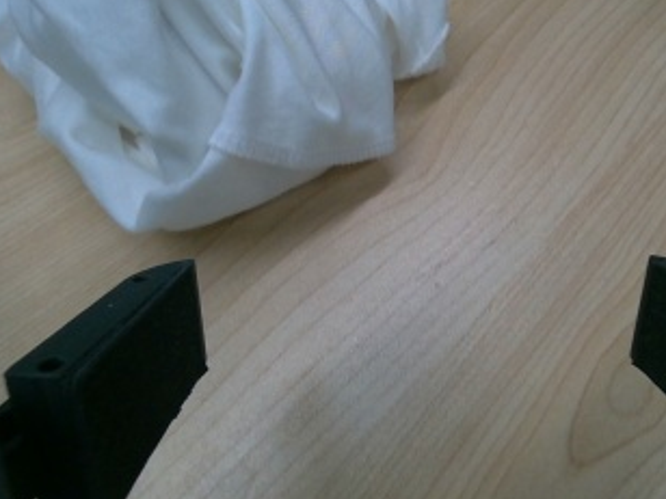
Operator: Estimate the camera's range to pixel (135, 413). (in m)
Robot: 0.072
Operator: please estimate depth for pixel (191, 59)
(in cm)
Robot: 13.0
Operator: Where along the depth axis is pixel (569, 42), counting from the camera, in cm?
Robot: 18.7
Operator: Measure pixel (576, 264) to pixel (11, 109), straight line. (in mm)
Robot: 230
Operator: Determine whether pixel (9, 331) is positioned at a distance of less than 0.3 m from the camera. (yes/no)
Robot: Yes.
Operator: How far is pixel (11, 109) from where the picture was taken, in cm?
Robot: 20.5
